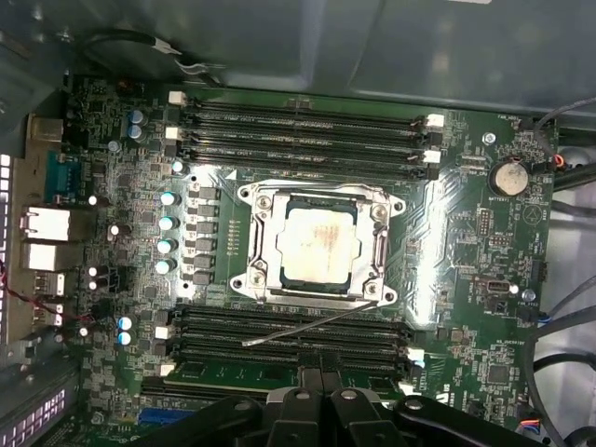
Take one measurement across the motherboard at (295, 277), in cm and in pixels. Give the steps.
Actual span ~ 29.0 cm
Endpoints: (82, 262), (539, 295)
Span in pixels = sqrt((539 - 82)**2 + (295 - 262)**2) = 458 px
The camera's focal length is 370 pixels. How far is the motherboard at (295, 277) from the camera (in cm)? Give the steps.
Depth = focal length * actual span / span in pixels = 370 * 29.0 / 458 = 23.4 cm
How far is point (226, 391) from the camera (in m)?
0.21
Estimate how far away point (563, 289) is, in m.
0.25
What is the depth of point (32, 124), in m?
0.20
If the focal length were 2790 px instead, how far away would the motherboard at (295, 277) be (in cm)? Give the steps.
Depth = focal length * actual span / span in pixels = 2790 * 29.0 / 458 = 176.7 cm
